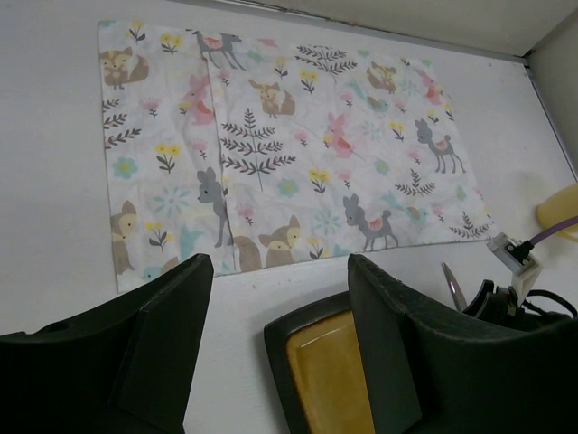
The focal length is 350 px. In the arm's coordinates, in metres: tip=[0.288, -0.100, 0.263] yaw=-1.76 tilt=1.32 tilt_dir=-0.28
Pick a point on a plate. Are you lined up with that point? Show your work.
Plate: at (316, 363)
Where the gripper would land if it went straight down: (208, 331)
Offset right in the image ≈ 0.118 m
Offset up in the image ≈ -0.029 m
Image right, in the arm's axes = (cos(yaw), sin(yaw)) = (cos(-1.76), sin(-1.76)) = (-0.188, -0.982)
Image up, in the arm's axes = (-sin(yaw), cos(yaw)) = (0.982, -0.188)
Move = offset right * image right + offset up * image up = 0.118 * (-0.188, -0.982) + (-0.029) * (0.982, -0.188) = (-0.051, -0.110) m
Goal = tip + move = (0.288, -0.100) + (-0.051, -0.110) = (0.237, -0.210) m
Distance to move = sqrt((-0.051)^2 + (-0.110)^2) = 0.121 m
Lined up (within 0.02 m)? 0.121 >= 0.02, so no
